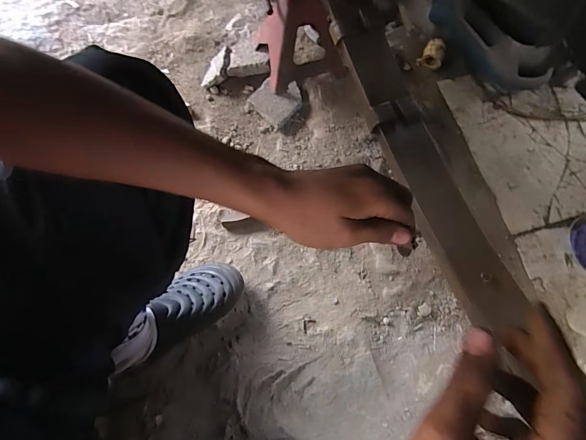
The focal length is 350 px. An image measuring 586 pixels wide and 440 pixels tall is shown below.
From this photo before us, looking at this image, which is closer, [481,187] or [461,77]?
[481,187]

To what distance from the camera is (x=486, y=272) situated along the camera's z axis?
1.326 ft

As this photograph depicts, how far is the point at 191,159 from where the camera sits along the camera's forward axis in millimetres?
277

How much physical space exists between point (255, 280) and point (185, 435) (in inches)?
10.70

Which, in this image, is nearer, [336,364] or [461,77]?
[336,364]

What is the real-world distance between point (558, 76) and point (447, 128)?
0.321 meters

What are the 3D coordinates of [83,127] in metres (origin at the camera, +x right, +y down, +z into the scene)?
(-0.147, -0.065, 0.266)

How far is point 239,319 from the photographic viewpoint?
656 mm

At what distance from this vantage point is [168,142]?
0.276 metres

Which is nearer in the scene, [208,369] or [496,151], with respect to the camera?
[208,369]

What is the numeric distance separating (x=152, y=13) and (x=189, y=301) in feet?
2.541

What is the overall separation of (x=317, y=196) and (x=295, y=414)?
46.7 centimetres

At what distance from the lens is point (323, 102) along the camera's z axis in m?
0.776

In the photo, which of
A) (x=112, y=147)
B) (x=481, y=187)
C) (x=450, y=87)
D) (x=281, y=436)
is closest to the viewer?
(x=112, y=147)

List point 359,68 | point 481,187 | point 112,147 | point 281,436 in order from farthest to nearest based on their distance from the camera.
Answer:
1. point 481,187
2. point 281,436
3. point 359,68
4. point 112,147

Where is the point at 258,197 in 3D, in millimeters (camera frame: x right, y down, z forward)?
(-26, -18, 278)

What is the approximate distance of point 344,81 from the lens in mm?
797

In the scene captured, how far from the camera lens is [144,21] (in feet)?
3.067

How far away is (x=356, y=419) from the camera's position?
56.7cm

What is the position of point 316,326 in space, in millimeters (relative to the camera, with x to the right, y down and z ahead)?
(45, 193, 626)

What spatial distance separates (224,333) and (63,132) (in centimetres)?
47.1

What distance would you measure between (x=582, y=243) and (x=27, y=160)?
2.620 feet

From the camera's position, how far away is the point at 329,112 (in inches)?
29.89
